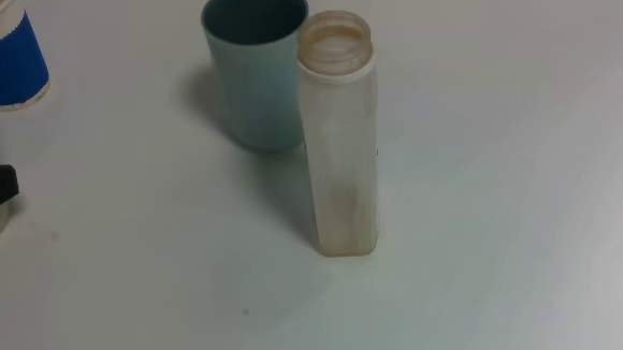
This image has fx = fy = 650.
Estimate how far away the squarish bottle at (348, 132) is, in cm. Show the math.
Physical span: about 3.8 cm
Endpoints: (304, 134), (376, 132)
Apparent span = sqrt((376 - 304)^2 + (134 - 132)^2) = 72 px
Depth = focal length * physical span / apparent span = 650 * 3.8 / 72 = 34.3 cm
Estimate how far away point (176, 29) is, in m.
0.563
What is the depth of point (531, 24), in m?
0.564
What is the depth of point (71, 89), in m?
0.513
